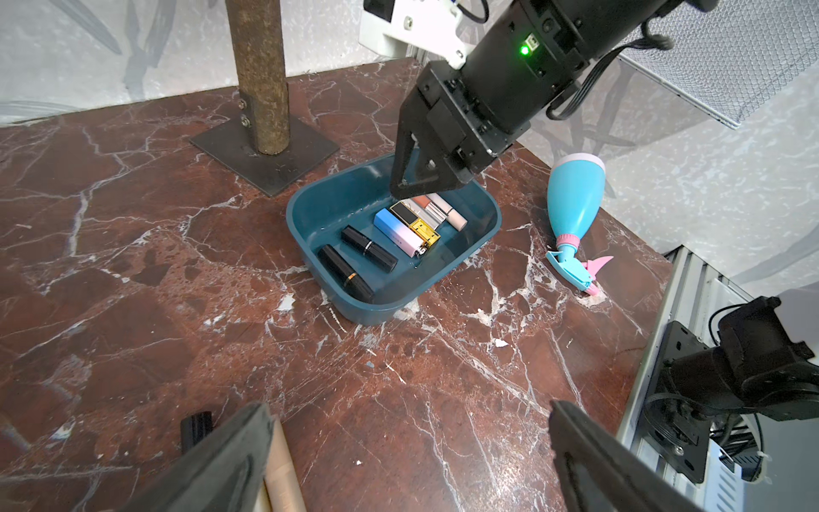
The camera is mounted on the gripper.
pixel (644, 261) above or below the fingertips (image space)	above
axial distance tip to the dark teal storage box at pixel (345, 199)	29.7 centimetres
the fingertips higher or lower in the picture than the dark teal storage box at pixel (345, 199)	lower
